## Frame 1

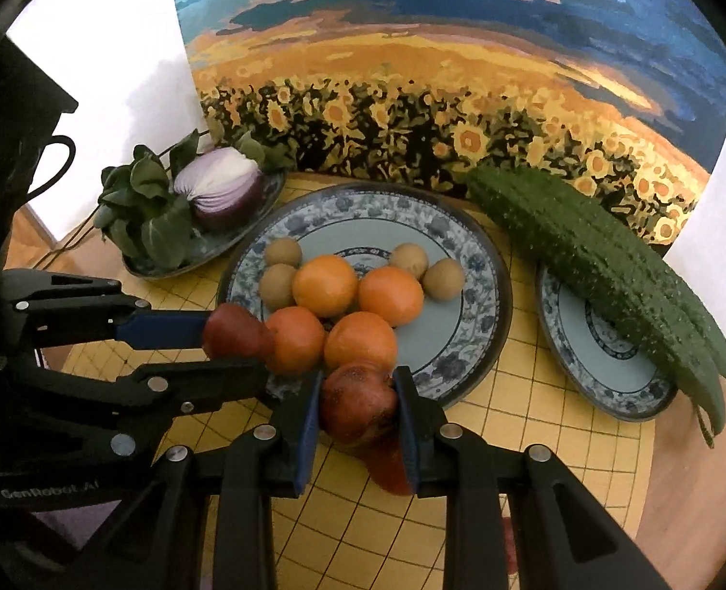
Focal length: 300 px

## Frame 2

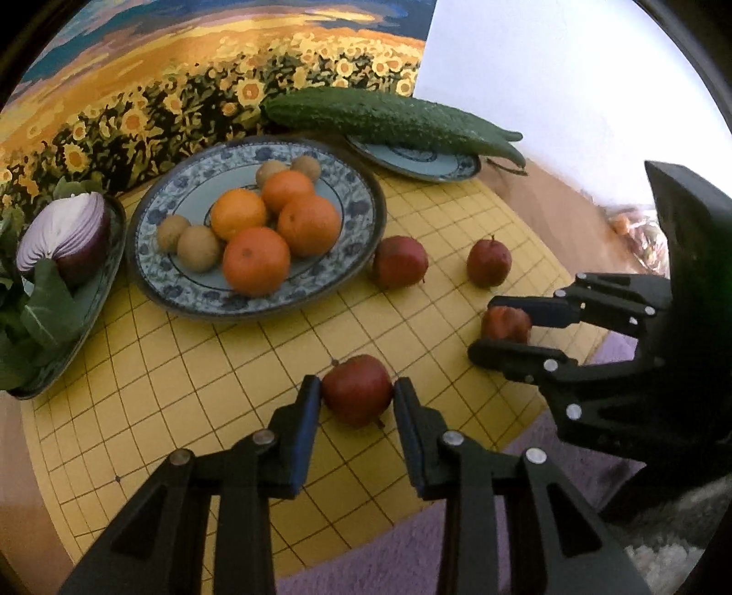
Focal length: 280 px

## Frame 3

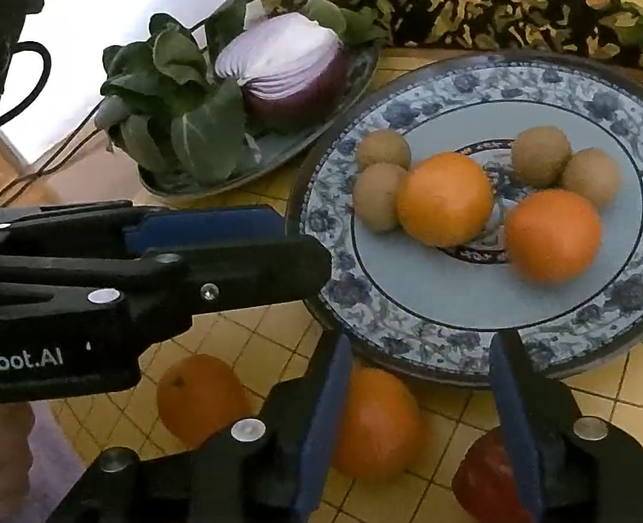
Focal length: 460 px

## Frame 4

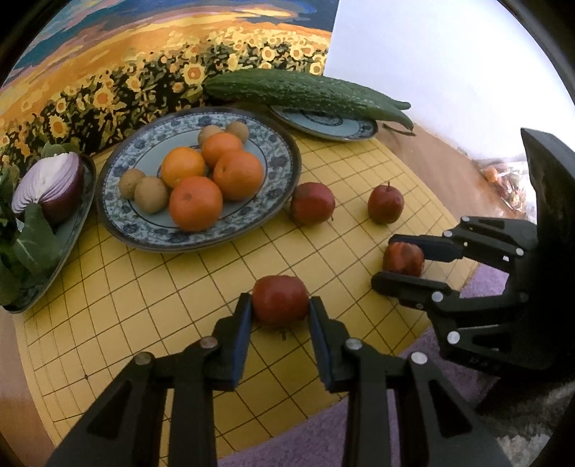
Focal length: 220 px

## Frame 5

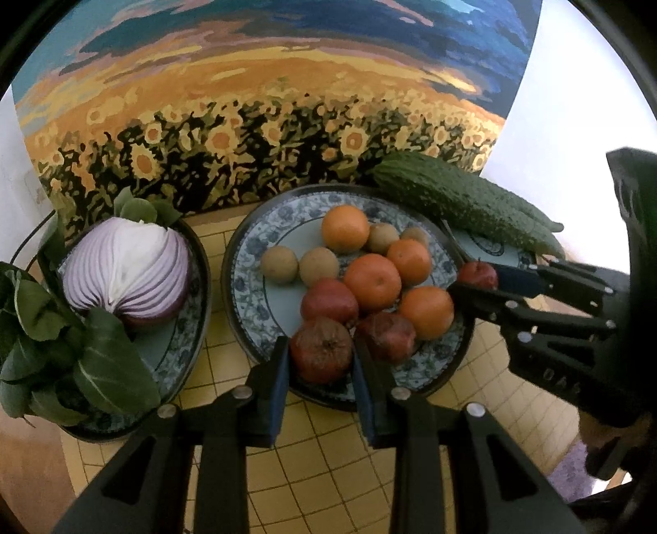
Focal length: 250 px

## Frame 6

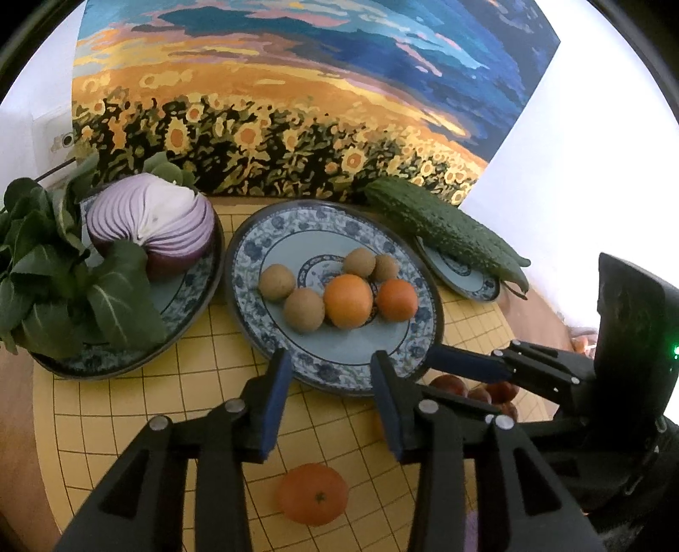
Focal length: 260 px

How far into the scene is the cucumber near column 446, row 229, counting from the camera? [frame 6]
around 24 centimetres
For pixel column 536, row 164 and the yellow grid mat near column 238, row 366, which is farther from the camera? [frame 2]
pixel column 536, row 164
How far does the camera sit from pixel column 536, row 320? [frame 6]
around 32 centimetres
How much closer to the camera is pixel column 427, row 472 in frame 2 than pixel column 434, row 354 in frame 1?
8 centimetres
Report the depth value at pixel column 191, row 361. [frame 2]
around 13 centimetres
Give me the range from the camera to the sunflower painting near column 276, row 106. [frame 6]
around 17 centimetres
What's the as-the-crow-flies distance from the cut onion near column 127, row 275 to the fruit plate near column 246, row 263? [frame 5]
around 8 centimetres
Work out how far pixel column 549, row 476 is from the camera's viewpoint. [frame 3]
around 7 centimetres
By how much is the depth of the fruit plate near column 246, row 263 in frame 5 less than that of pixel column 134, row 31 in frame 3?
24 centimetres
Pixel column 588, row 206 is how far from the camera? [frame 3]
around 13 centimetres
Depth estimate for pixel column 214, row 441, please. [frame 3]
around 8 centimetres
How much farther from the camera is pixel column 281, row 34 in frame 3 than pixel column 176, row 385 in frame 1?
16 centimetres
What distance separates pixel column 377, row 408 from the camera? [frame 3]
around 12 centimetres
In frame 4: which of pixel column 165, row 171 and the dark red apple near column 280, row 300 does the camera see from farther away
pixel column 165, row 171
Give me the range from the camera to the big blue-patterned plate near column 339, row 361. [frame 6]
around 16 centimetres
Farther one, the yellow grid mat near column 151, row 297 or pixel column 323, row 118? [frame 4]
pixel column 323, row 118
